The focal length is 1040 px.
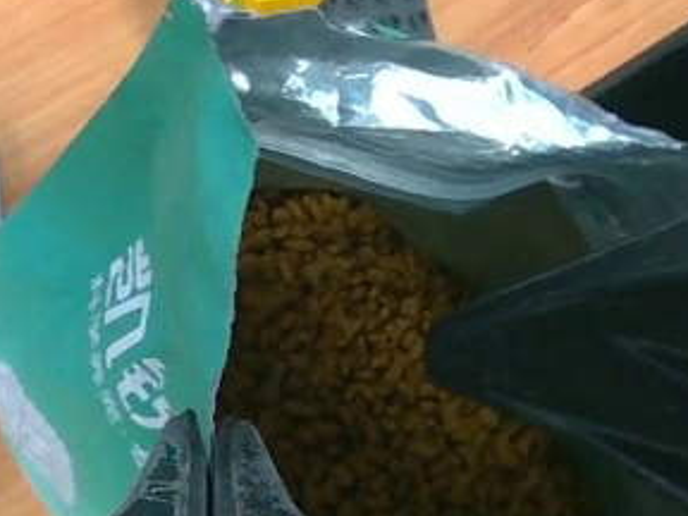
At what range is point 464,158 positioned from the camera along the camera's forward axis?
161 millimetres

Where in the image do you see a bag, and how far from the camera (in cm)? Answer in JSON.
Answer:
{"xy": [108, 323], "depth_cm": 16.7}

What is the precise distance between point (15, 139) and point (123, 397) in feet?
1.190

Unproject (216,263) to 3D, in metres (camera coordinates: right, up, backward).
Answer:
(-0.018, -0.001, -0.139)

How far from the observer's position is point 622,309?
0.478 ft

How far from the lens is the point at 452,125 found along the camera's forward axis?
162mm

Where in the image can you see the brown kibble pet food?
[385, 419]

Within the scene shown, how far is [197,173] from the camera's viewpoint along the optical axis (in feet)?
0.476

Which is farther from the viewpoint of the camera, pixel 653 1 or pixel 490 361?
pixel 653 1

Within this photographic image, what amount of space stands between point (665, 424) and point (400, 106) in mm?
62

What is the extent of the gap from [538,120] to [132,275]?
0.068 meters

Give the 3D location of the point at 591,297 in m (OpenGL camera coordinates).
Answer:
(0.033, -0.006, -0.147)

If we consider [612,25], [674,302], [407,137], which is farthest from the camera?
[612,25]

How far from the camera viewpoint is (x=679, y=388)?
15.1 cm

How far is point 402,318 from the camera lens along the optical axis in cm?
19.6

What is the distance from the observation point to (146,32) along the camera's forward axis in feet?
1.725

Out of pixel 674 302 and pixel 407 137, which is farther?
pixel 407 137

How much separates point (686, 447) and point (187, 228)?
0.082 meters

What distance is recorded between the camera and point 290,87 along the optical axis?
16.0 centimetres
